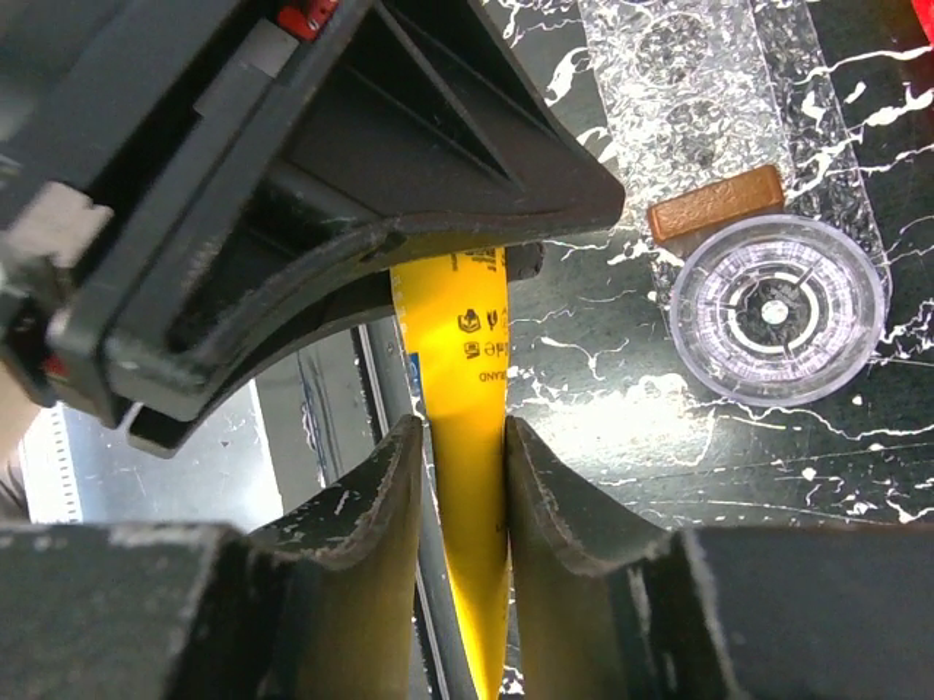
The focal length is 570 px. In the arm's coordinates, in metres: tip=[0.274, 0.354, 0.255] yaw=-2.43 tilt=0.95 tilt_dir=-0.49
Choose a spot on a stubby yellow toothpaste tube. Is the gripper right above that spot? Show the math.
Stubby yellow toothpaste tube: at (453, 305)
Spot straight below the gripper: (644, 382)
Gap right in the image ≈ 0.009 m, ignoring height (the point only appears left of the landing spot because of the viewpoint)
Gap up in the image ≈ 0.030 m
Image right, in the arm's axes = (cos(yaw), sin(yaw)) = (cos(-2.43), sin(-2.43)) = (-0.757, -0.653)
Image up, in the arm's axes = (-sin(yaw), cos(yaw)) = (0.653, -0.757)
Move = gap right * image right + gap up * image up = 0.009 * (-0.757, -0.653) + 0.030 * (0.653, -0.757) = (0.013, -0.029) m
Goal = tip + move = (0.274, 0.354) + (0.013, -0.029) = (0.287, 0.325) m
Length of the move = sqrt(0.013^2 + (-0.029)^2) = 0.032 m
Lined up (within 0.02 m)? 0.032 >= 0.02, so no
